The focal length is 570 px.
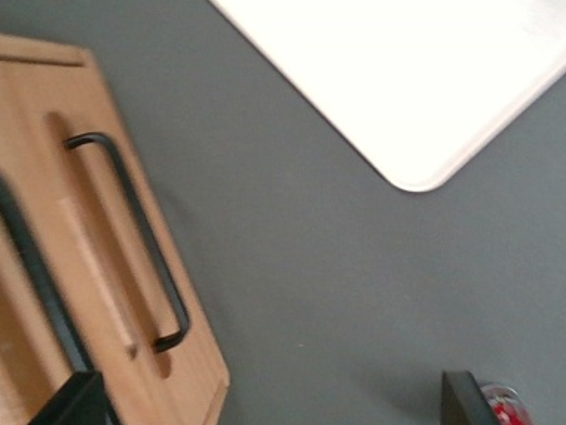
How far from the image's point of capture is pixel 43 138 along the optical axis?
37.9cm

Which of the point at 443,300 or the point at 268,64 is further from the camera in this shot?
the point at 443,300

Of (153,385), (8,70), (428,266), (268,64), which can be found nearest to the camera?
(8,70)

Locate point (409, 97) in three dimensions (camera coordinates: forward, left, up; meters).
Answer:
(0.504, -0.113, 0.103)

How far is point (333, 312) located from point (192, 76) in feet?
0.85

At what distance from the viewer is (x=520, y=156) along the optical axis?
510 millimetres

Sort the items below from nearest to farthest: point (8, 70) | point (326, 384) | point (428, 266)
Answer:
point (8, 70)
point (428, 266)
point (326, 384)

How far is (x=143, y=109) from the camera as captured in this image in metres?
0.53

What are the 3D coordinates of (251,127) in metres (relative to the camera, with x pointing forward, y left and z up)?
(0.522, 0.028, 0.078)

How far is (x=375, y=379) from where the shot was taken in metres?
0.57

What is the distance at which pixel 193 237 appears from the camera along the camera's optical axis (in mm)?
552

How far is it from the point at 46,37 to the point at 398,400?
48.2 centimetres

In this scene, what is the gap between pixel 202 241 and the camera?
55.2 centimetres

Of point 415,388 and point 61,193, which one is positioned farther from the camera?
point 415,388

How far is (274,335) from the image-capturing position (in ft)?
1.87

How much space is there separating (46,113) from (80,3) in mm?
163

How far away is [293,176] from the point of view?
0.53 meters

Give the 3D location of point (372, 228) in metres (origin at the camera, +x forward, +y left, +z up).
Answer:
(0.537, -0.084, -0.014)

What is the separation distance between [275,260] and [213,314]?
0.274ft

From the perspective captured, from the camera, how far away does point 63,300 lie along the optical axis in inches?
11.29

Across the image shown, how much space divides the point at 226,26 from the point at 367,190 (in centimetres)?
19.6

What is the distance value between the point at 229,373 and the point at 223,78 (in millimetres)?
292

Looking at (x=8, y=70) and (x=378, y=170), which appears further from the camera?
(x=378, y=170)
